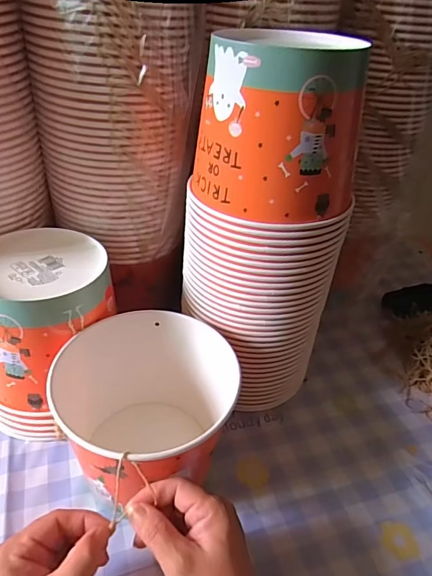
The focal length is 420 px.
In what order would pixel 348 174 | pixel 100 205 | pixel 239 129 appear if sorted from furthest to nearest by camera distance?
pixel 100 205
pixel 348 174
pixel 239 129

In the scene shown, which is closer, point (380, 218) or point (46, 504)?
point (46, 504)

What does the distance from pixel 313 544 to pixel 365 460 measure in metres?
0.118

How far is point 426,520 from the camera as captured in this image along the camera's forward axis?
0.424m

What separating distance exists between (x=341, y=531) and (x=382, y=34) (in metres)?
0.522

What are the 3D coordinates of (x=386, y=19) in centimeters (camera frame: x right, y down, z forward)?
(18.6, -29.2, 46.0)

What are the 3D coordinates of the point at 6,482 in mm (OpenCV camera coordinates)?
(-208, 192, 420)

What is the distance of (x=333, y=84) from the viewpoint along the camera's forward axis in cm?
31.6

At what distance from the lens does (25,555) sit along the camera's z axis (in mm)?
286

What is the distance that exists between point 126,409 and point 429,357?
1.296 ft

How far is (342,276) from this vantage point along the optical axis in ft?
2.059

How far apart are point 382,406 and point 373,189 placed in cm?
28.6

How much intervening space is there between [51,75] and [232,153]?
197mm

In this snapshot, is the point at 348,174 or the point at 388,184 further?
the point at 388,184

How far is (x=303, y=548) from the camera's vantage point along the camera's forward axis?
1.294 feet

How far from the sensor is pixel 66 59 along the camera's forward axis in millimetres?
381

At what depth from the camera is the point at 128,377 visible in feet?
1.511

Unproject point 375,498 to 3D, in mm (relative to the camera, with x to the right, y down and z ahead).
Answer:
(165, 218, 438)

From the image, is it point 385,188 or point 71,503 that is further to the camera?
point 385,188

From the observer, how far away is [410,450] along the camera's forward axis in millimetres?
491

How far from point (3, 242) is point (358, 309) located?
502 millimetres

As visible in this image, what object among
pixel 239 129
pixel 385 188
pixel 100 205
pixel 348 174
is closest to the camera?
pixel 239 129

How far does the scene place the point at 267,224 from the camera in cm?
36.9
